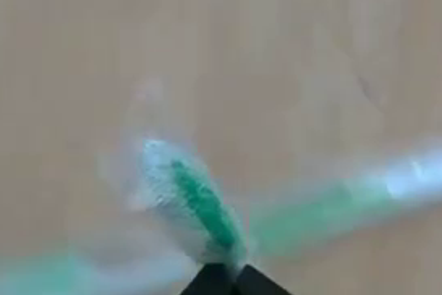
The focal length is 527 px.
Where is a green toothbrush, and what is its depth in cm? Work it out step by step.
Pixel: (196, 206)
Opposite edges: (169, 226), (214, 182)
Apparent span = √((214 - 169)² + (226 - 182)²) = 63 px
Real span ≈ 2.0 cm
Distance from the camera = focal length · real span / apparent span = 527 · 2.0 / 63 = 16.7 cm
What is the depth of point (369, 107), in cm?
18.5
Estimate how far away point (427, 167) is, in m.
0.18
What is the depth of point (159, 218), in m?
0.16
